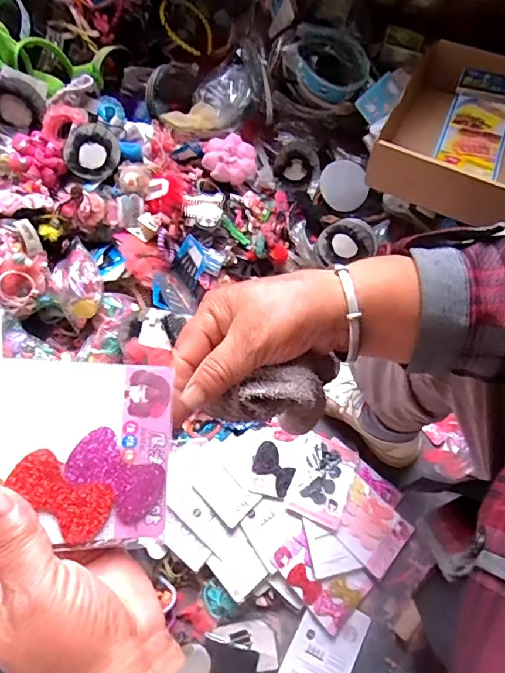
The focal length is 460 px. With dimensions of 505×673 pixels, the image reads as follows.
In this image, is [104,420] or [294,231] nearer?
[104,420]

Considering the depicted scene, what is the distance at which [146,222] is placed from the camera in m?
0.79

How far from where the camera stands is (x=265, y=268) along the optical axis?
0.85 meters

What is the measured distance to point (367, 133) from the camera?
0.86 m

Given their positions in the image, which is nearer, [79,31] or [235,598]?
[235,598]

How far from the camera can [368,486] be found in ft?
2.42

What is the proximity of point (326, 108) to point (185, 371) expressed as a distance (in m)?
0.80

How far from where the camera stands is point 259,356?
0.27 metres

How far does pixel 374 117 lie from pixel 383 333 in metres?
0.72

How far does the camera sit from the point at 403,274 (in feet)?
0.93

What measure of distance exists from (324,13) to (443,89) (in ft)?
1.06

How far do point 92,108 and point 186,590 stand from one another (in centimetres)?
83.9

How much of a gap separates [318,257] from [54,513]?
67.3 centimetres

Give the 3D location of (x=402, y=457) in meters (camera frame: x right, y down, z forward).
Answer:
(0.238, 0.193, 0.737)

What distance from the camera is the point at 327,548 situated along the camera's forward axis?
2.255 ft

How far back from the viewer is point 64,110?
0.80 meters

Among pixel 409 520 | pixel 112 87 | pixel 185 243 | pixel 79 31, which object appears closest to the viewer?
pixel 409 520

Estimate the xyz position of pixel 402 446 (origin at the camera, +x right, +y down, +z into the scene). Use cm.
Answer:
(23.1, 17.0, 71.5)

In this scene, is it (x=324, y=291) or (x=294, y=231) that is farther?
(x=294, y=231)

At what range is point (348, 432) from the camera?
77.0 centimetres

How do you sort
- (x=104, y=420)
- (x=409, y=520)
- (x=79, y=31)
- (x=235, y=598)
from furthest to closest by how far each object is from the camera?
1. (x=79, y=31)
2. (x=409, y=520)
3. (x=235, y=598)
4. (x=104, y=420)

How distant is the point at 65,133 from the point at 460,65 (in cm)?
72.4

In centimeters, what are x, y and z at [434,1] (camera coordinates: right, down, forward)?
(40.9, -75.4, 104.3)
